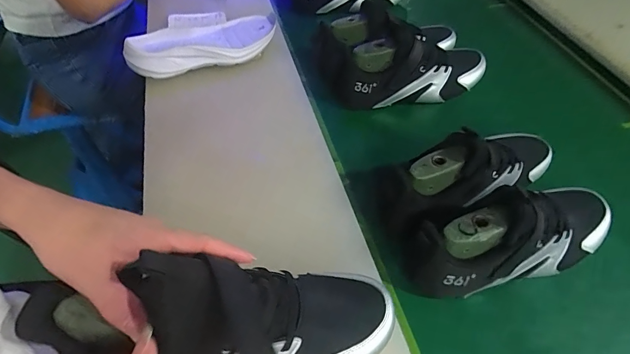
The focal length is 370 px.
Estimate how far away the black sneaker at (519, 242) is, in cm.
41.0
